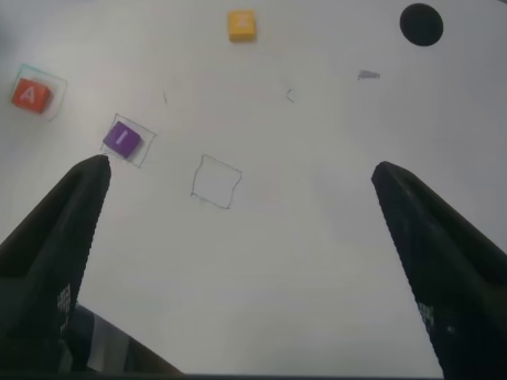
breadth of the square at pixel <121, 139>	3 cm
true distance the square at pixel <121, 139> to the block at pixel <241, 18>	20 cm
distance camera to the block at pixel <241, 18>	42 cm
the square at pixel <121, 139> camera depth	39 cm
